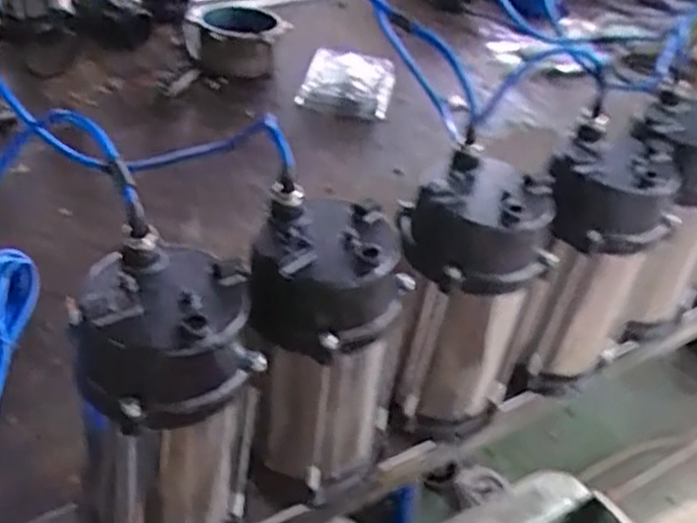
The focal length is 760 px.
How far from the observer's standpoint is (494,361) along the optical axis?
70.3 cm

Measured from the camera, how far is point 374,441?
69.0cm

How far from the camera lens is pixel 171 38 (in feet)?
4.139

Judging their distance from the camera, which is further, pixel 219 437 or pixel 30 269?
pixel 30 269

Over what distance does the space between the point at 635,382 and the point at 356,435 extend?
1339mm

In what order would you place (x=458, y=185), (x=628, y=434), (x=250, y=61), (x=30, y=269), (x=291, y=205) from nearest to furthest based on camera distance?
1. (x=291, y=205)
2. (x=458, y=185)
3. (x=30, y=269)
4. (x=250, y=61)
5. (x=628, y=434)

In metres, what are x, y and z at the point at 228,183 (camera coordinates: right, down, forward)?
(-0.152, -0.099, 0.956)

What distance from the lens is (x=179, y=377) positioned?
0.498 m

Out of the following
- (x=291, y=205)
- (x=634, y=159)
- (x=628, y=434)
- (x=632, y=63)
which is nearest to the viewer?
(x=291, y=205)

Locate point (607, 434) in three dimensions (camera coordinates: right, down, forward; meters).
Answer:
(0.596, 0.399, 1.793)

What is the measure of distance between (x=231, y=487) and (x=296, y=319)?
16.5 centimetres

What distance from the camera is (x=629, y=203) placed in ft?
2.207

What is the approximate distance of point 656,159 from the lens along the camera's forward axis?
70.0 cm

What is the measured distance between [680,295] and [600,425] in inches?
39.75

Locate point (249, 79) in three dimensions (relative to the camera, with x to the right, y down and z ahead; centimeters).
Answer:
(-15.9, -29.2, 120.7)

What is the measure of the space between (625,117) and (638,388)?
116.0cm

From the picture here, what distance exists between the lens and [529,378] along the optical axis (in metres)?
0.790

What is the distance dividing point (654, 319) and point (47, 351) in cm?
66.4

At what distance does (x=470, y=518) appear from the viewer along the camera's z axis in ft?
2.276

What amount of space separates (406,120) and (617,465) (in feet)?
3.001

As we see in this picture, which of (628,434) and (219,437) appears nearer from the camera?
(219,437)

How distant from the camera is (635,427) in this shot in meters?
1.782
